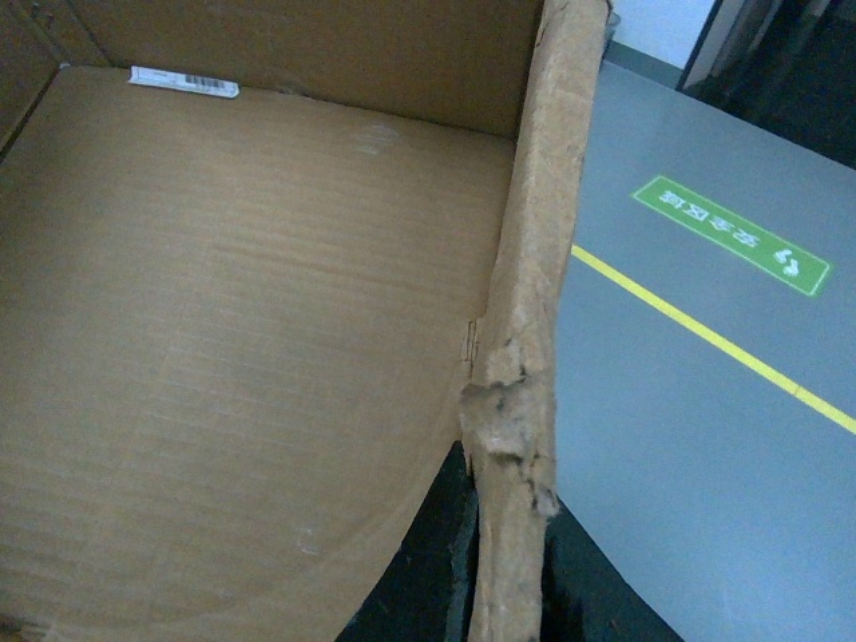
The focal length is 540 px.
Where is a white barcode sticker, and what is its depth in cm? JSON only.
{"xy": [185, 83], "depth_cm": 31.1}
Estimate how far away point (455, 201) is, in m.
0.288
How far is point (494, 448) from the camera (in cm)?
7.9
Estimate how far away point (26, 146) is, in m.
0.299
